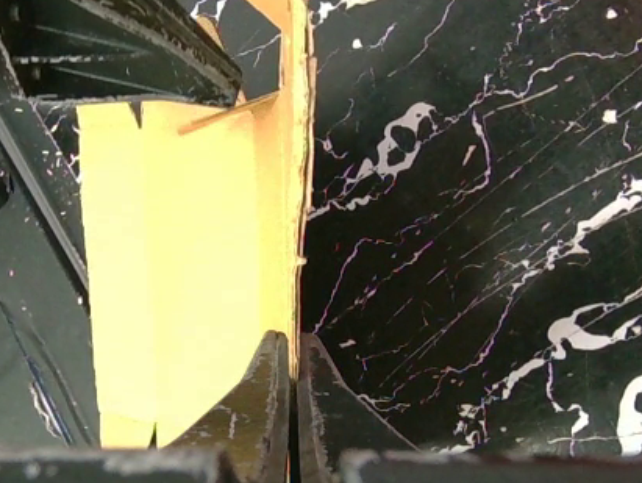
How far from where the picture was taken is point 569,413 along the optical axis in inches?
10.81

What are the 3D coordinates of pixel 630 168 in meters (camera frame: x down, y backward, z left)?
(-0.033, -0.278, -0.138)

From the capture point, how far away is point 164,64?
0.731 ft

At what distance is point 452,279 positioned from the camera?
0.304m

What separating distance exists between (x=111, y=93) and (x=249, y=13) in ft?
0.544

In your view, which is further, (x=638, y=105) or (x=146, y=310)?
(x=146, y=310)

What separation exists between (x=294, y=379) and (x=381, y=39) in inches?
10.44

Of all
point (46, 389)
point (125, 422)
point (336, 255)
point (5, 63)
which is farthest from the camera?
point (46, 389)

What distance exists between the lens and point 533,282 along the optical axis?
0.288m

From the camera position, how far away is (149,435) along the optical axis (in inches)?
13.71

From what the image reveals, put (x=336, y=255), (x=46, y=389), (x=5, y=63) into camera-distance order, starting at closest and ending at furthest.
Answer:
(x=5, y=63) < (x=336, y=255) < (x=46, y=389)

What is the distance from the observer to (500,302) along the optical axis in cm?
29.3

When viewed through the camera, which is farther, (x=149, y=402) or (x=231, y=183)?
(x=149, y=402)

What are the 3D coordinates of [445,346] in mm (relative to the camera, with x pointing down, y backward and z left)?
(52, -301, -61)

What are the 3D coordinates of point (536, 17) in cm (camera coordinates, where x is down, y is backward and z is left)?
(-10.8, -30.5, -10.5)

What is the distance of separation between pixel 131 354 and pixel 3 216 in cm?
16.9

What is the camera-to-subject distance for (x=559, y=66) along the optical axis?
0.297 m

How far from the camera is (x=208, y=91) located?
234 millimetres

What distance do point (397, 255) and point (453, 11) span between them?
12.9cm

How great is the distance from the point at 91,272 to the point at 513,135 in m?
0.244

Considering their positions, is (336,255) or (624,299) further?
(336,255)

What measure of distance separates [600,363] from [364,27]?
0.211 m

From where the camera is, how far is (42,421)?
1.300 ft
